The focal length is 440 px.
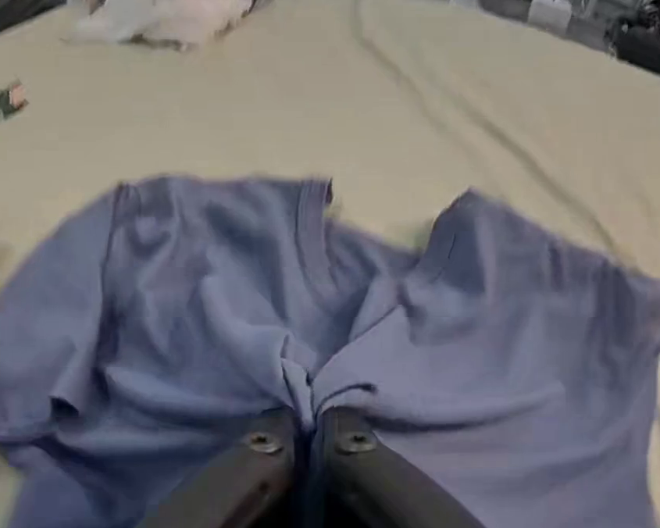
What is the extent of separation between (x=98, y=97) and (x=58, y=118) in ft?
0.180

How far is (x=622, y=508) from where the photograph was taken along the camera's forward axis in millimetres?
184

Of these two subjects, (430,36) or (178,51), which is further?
(430,36)

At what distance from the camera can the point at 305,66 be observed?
50.2 centimetres

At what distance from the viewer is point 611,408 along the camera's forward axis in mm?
222

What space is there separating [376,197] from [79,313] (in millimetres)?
234

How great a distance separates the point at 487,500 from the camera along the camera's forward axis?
0.597ft

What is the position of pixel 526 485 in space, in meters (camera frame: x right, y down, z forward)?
(0.096, 0.110, 0.189)

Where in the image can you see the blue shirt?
(210, 346)

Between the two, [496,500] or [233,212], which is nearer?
[496,500]

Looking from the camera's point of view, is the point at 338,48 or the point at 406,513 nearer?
the point at 406,513

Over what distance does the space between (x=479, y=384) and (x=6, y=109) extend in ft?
1.650

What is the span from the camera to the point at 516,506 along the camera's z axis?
0.183 meters

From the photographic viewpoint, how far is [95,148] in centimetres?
35.2

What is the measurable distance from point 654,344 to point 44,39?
2.696ft

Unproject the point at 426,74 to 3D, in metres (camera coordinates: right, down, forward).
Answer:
(0.126, -0.241, 0.526)

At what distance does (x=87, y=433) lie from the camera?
170mm

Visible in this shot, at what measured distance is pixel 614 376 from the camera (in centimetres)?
24.0
